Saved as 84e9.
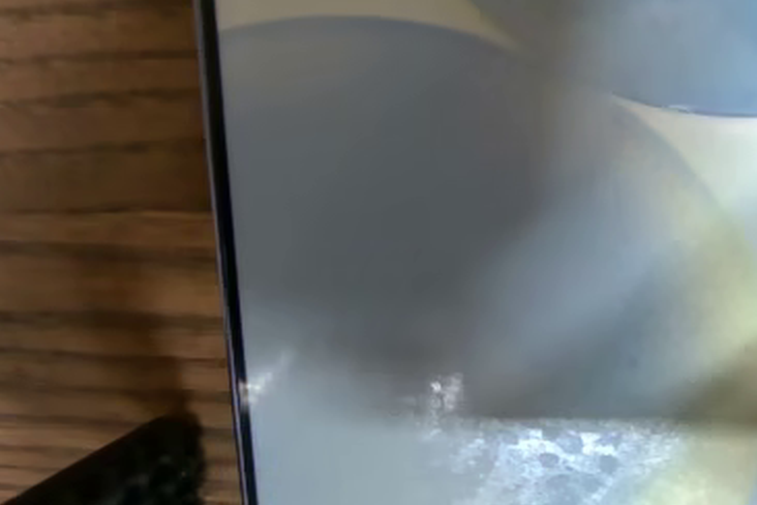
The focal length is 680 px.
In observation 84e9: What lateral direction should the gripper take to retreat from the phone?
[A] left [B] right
A
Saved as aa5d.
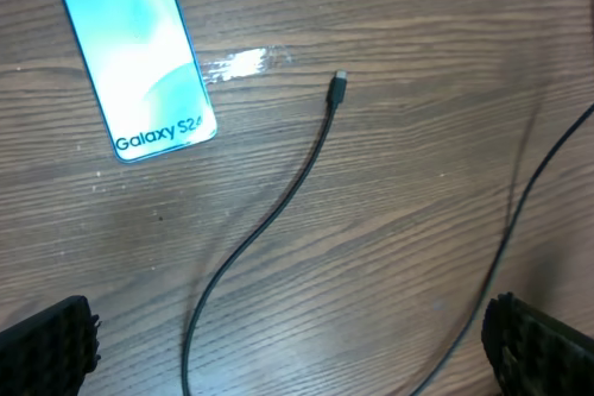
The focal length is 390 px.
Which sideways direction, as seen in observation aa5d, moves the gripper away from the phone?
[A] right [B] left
A
